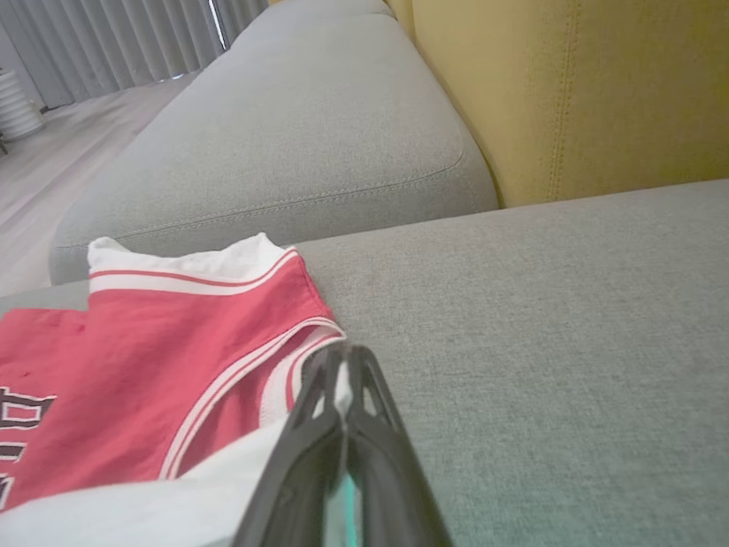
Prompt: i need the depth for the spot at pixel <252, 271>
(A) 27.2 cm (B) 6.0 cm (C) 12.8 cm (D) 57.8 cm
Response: A

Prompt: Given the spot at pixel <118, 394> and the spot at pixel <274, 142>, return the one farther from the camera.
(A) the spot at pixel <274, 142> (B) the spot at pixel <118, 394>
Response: A

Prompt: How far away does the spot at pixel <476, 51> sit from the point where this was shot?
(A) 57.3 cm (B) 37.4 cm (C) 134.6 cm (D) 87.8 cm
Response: A

